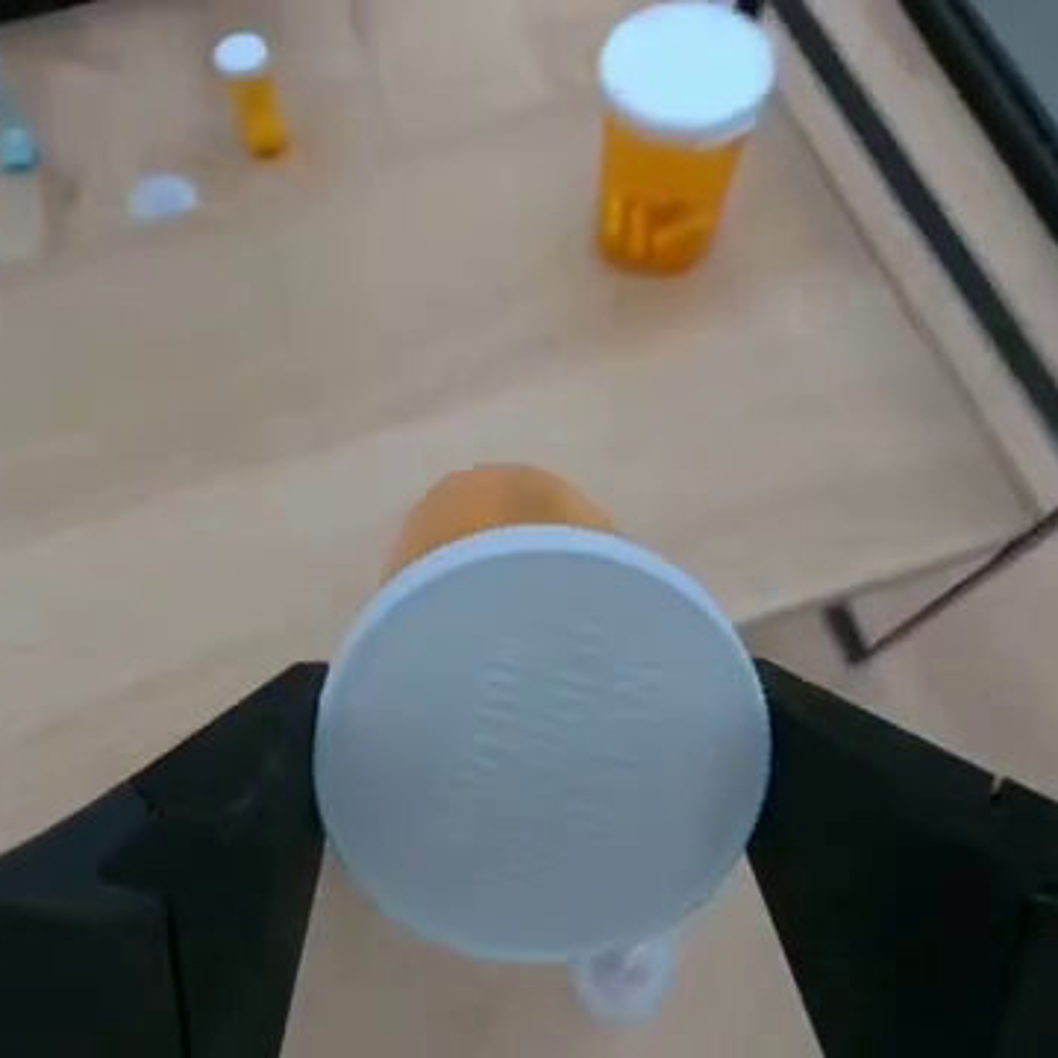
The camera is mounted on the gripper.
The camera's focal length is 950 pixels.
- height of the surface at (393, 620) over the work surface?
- About 16.5 cm.
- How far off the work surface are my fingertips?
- About 13.9 cm.
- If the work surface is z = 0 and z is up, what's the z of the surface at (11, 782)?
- About 0.0 cm.
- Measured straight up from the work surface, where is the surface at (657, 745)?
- About 16.0 cm.
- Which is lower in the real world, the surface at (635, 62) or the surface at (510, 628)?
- The surface at (635, 62).
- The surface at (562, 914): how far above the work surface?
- About 15.3 cm.
